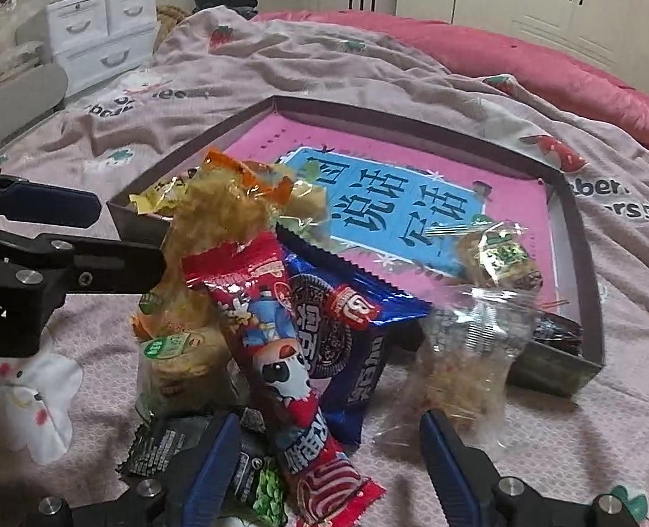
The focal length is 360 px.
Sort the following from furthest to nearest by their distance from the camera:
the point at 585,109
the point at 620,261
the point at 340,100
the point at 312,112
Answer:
the point at 585,109, the point at 340,100, the point at 312,112, the point at 620,261

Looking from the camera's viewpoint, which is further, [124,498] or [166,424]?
[166,424]

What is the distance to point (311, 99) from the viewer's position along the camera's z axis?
0.349 m

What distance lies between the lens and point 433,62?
588 millimetres

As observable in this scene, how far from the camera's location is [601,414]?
0.131m

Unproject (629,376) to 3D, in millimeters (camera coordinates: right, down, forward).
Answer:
(179, 57, 146)

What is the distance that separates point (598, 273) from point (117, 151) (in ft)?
1.570

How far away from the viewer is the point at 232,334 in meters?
0.112

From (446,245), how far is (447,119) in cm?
25.3

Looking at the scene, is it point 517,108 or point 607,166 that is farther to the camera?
point 517,108

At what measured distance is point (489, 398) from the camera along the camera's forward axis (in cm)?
11.5

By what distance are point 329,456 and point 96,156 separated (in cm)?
41.8

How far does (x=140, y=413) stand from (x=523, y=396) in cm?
18.0

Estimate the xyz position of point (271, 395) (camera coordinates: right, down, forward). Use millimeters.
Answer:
(-17, 42, 109)

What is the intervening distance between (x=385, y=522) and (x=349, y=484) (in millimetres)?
23

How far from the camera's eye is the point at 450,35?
64.0 centimetres

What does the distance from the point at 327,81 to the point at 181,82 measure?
209 millimetres

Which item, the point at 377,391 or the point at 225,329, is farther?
the point at 377,391

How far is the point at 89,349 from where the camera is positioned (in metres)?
0.161

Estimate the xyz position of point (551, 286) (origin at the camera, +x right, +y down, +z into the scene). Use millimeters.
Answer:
(151, 10, 205)

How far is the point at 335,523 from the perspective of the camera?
0.107 m

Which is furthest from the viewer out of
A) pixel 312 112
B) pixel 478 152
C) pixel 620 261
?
pixel 312 112

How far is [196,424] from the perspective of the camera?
0.397 ft
